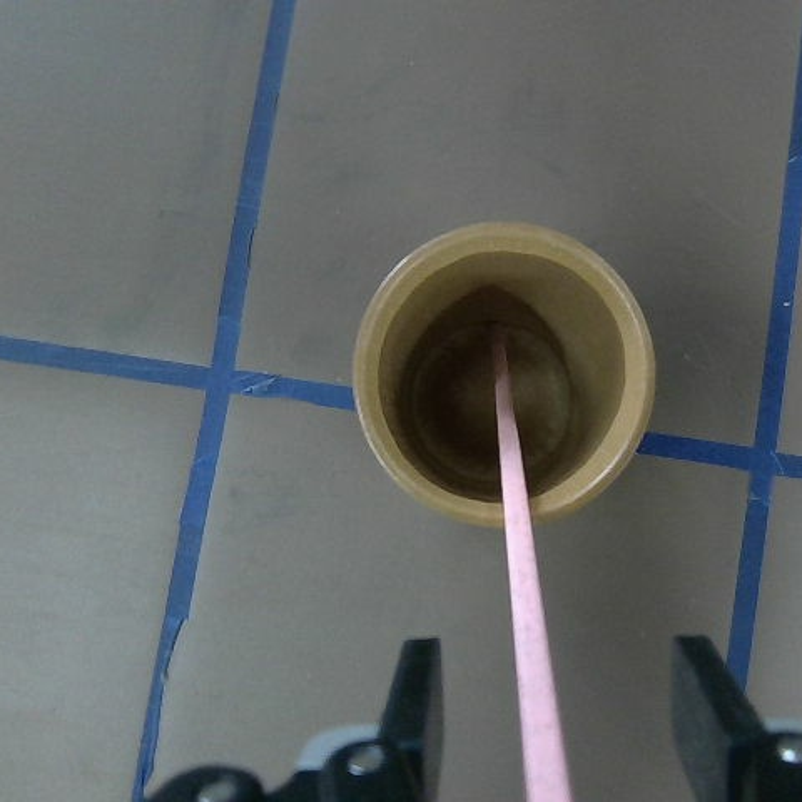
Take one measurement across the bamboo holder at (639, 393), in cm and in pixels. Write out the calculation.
Real span: about 8.2 cm
Edge pixels: (353, 375), (654, 375)
Span in pixels = 654 - 353 = 301 px
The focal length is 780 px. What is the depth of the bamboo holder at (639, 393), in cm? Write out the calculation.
Distance = focal length * real span / span in pixels = 780 * 8.2 / 301 = 21.2 cm
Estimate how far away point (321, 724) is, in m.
0.32
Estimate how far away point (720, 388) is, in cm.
33.7
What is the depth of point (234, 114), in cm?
33.9
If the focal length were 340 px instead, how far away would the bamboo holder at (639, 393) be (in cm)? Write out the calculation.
Distance = focal length * real span / span in pixels = 340 * 8.2 / 301 = 9.3 cm
